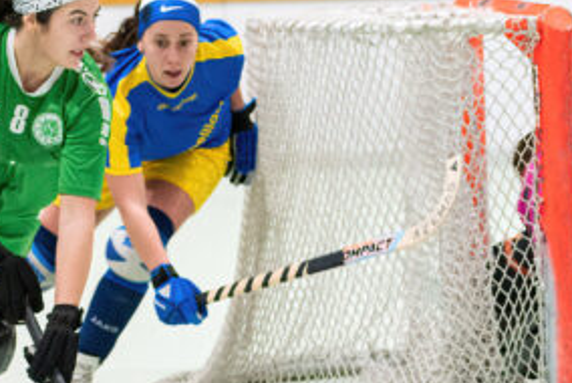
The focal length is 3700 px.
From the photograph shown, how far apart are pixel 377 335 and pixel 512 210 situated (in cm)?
46

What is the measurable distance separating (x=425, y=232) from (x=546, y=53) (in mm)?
486

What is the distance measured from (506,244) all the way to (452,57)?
0.45 meters

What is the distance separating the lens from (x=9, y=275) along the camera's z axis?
6.90 metres

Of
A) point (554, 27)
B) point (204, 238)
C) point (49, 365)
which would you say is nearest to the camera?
point (49, 365)

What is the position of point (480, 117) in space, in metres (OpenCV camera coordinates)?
(0.44, -0.17, 8.36)

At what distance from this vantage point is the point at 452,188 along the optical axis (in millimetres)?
8256

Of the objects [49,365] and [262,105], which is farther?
[262,105]

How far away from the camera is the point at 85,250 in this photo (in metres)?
7.27

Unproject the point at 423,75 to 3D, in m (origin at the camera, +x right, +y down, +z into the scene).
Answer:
(0.32, -0.26, 8.46)

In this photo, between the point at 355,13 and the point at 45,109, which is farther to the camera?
the point at 355,13

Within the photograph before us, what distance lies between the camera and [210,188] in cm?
949

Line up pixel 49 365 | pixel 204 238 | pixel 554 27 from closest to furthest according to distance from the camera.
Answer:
pixel 49 365 → pixel 554 27 → pixel 204 238

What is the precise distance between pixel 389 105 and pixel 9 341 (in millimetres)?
1824

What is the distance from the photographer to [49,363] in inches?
271

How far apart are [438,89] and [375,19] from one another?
34 centimetres

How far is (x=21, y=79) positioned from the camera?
720 centimetres

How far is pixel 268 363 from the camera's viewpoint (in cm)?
925

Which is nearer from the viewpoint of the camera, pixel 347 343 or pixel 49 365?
pixel 49 365

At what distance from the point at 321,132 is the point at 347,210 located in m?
0.28

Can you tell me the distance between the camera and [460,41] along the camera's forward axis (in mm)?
8377

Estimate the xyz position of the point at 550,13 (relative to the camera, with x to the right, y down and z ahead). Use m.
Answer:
(0.59, -0.40, 8.22)

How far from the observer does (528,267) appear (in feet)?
27.5
